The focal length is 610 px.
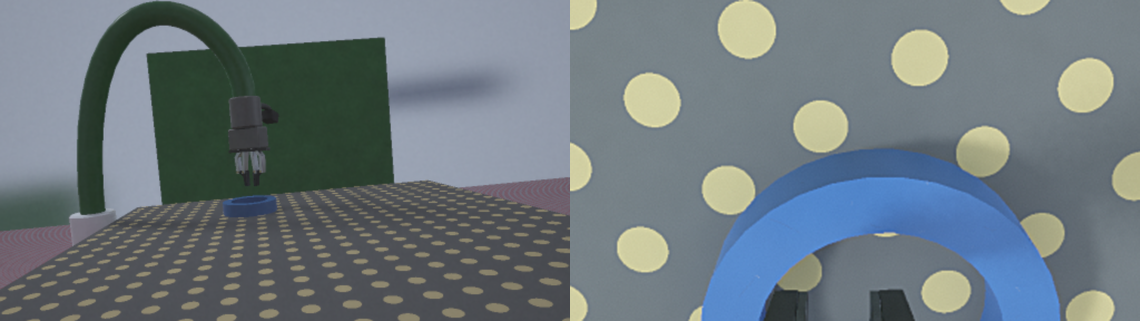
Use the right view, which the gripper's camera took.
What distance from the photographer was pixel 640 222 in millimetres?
198

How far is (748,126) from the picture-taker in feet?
0.618

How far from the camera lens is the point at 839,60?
18.2cm

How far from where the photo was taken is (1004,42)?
0.598 feet

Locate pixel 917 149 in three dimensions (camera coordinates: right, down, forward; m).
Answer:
(0.019, -0.003, 0.193)

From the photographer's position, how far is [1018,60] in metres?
0.184

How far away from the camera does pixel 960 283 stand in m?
0.211

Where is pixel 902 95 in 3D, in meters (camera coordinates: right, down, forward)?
(0.014, -0.020, 0.187)

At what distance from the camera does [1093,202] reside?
0.202 meters

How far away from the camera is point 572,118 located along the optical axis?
0.185 m

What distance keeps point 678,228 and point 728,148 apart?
0.033 m

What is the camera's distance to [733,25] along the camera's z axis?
0.583ft

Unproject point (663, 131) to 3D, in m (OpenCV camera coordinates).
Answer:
(-0.059, -0.009, 0.188)
